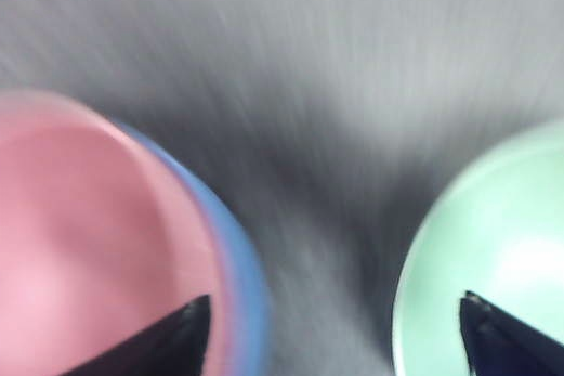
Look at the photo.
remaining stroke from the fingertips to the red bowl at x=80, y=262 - 3.8 inches
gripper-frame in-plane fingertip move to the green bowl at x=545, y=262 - 4.0 inches to the right, 1.4 inches down
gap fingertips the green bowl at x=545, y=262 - 5.8 inches
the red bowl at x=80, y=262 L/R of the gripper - Left
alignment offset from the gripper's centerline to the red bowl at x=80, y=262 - 4.8 inches to the left, 1.4 inches down
